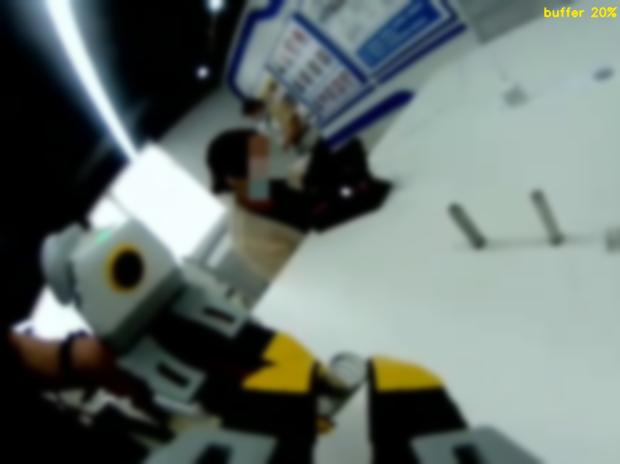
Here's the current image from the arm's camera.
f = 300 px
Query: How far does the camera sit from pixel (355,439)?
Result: Maybe 230 millimetres.
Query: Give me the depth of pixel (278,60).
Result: Close to 3172 millimetres.
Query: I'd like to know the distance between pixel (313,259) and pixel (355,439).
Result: roughly 427 millimetres
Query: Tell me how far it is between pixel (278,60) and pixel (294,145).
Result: About 1519 millimetres.
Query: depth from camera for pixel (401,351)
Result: That's 270 millimetres.
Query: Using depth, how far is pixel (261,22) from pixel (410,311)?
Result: Estimated: 3557 millimetres.
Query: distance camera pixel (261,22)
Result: Roughly 2760 millimetres.
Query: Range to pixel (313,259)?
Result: About 633 millimetres.
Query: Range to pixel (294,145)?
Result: 2489 millimetres or so.
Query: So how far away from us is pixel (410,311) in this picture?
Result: Close to 300 millimetres.
